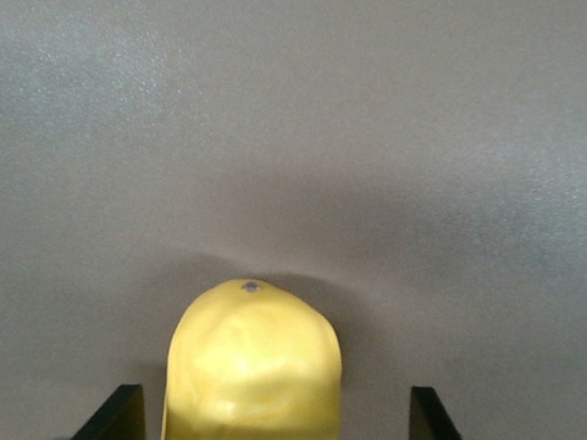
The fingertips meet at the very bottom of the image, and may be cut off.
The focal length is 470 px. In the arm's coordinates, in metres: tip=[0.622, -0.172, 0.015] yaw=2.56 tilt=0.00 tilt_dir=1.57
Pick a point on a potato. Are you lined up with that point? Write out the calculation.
Potato: pixel (252, 406)
Spot straight below the gripper: (277, 419)
Offset right in the image ≈ -0.004 m
Offset up in the image ≈ 0.021 m
Image right, in the arm's axes = (cos(yaw), sin(yaw)) = (cos(2.56), sin(2.56)) = (-0.836, 0.549)
Image up, in the arm's axes = (-sin(yaw), cos(yaw)) = (-0.549, -0.836)
Move = offset right · image right + offset up · image up = -0.004 · (-0.836, 0.549) + 0.021 · (-0.549, -0.836) = (-0.008, -0.020) m
Goal = tip + move = (0.622, -0.172) + (-0.008, -0.020) = (0.614, -0.192) m
Distance to move = √((-0.008)² + (-0.020)²) = 0.022 m
Lined up (within 0.02 m)? 0.022 ≥ 0.02, so no
